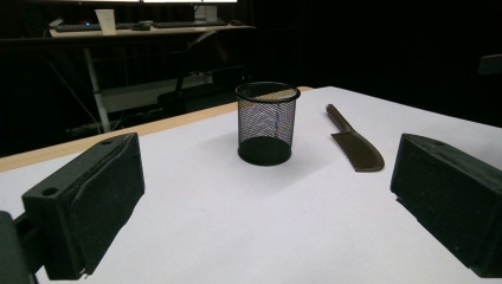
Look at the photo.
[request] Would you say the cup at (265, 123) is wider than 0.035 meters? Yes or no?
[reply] yes
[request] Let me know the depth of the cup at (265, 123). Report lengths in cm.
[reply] 34.1 centimeters
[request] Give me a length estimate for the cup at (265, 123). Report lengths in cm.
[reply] 12.6 centimeters
